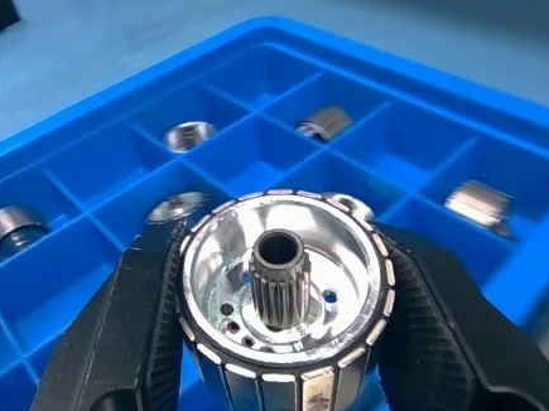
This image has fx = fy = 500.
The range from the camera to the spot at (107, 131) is 0.28 m.
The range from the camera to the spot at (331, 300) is 0.09 m.
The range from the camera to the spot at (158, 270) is 0.08 m.
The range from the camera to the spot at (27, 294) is 0.22 m.
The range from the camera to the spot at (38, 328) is 0.23 m.
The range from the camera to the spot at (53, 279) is 0.23 m.
